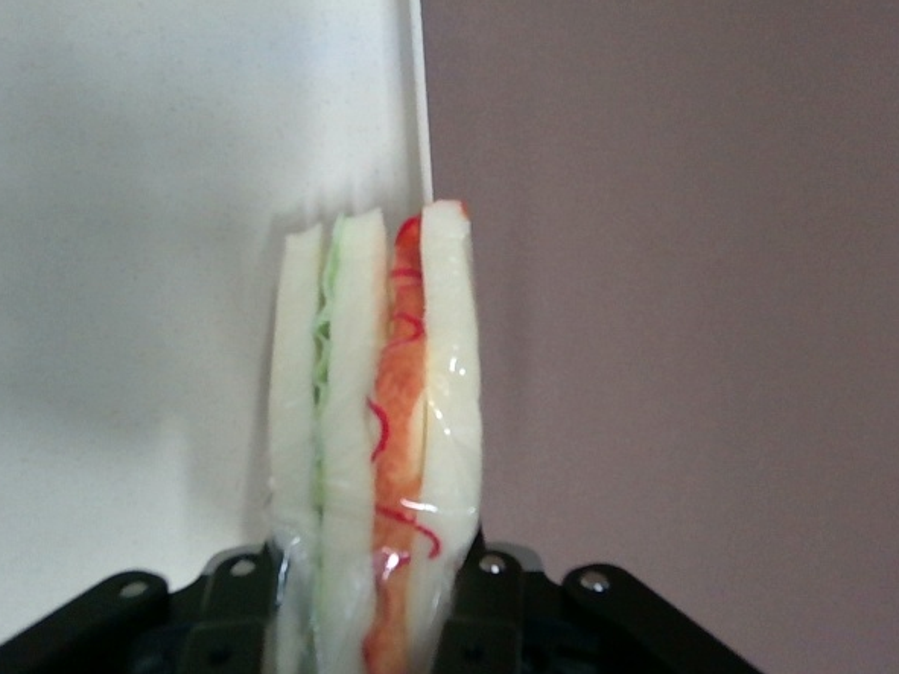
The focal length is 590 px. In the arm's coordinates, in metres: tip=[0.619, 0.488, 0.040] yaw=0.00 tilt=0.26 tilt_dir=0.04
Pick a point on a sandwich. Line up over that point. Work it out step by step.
Sandwich: at (376, 446)
Going straight down, the gripper lands at: (388, 512)
Offset right in the image ≈ -0.009 m
Offset up in the image ≈ 0.031 m
Image right, in the arm's axes = (cos(yaw), sin(yaw)) = (cos(0.00), sin(0.00)) = (1.000, 0.000)
Image up, in the arm's axes = (-sin(yaw), cos(yaw)) = (0.000, 1.000)
Move = offset right × image right + offset up × image up = -0.009 × (1.000, 0.000) + 0.031 × (0.000, 1.000) = (-0.009, 0.031) m
New position = tip + move = (0.619, 0.488) + (-0.009, 0.031) = (0.610, 0.519) m
Distance to move = √((-0.009)² + 0.031²) = 0.032 m
Already lined up (within 0.02 m)? 0.032 ≥ 0.02, so no
